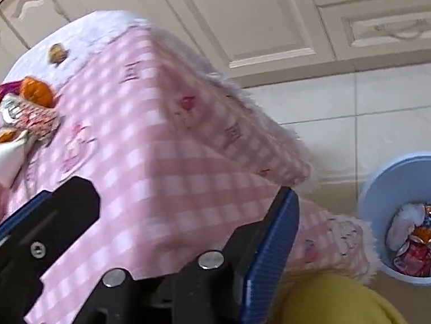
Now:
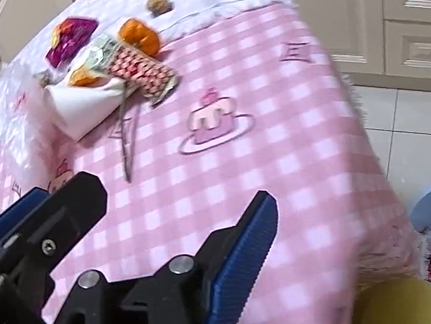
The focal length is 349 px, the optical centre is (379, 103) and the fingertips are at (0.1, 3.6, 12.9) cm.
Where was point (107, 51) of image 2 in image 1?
[10, 109]
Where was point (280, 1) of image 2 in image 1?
[136, 25]
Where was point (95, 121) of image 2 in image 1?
[15, 168]
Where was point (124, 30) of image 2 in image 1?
[22, 88]
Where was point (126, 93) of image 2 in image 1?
[30, 140]
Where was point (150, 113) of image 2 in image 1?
[45, 153]
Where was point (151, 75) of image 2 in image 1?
[39, 121]
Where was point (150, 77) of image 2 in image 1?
[39, 123]
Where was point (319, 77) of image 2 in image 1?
[140, 91]
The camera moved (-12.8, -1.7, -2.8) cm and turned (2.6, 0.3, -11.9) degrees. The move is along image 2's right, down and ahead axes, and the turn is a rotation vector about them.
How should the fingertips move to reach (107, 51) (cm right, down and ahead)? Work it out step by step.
In image 1: (10, 109)
Lens distortion: too large to triangulate
Depth by eye ≈ 20.9 cm
Right of the camera ≈ -21.3 cm
Down from the camera ≈ -4.1 cm
From the fingertips = (right, down, depth) - fingertips = (-21.3, -4.1, 20.9) - (0.1, 3.6, 12.9) = (-21.4, -7.7, 8.0) cm
If I closed now, would that point be between the fingertips? no
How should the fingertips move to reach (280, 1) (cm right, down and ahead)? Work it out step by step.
In image 1: (136, 25)
Lens distortion: too large to triangulate
Depth by eye ≈ 30.3 cm
Right of the camera ≈ -9.1 cm
Down from the camera ≈ -9.4 cm
From the fingertips = (right, down, depth) - fingertips = (-9.1, -9.4, 30.3) - (0.1, 3.6, 12.9) = (-9.2, -13.0, 17.4) cm
If I closed now, would that point be between the fingertips? no
